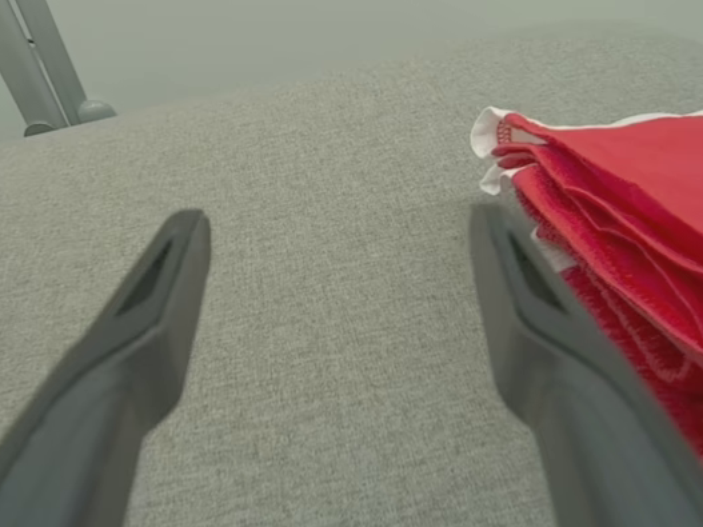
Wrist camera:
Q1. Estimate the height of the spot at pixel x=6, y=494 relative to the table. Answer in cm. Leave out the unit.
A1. 12.6

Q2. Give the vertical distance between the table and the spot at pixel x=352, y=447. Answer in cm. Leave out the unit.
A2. 0.0

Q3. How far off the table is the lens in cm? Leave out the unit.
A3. 18.1

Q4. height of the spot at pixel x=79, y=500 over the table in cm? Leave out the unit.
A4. 12.2

